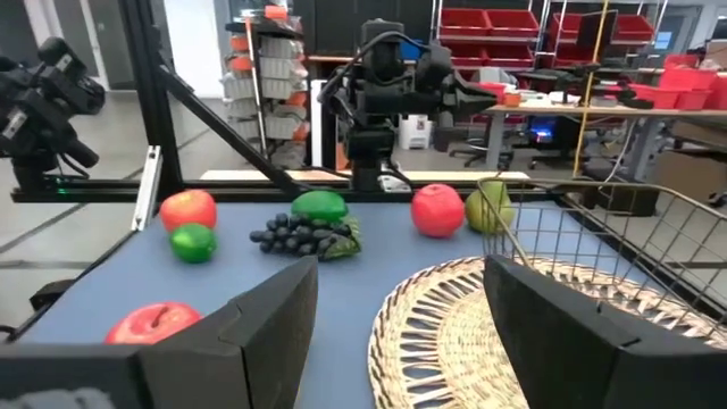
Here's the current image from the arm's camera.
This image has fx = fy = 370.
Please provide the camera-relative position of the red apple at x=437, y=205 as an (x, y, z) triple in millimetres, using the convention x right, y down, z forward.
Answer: (105, 0, 526)
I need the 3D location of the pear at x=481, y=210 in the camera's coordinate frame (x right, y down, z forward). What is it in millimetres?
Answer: (174, 8, 551)
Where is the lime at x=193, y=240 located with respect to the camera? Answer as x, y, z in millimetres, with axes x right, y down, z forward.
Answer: (-216, 44, 463)
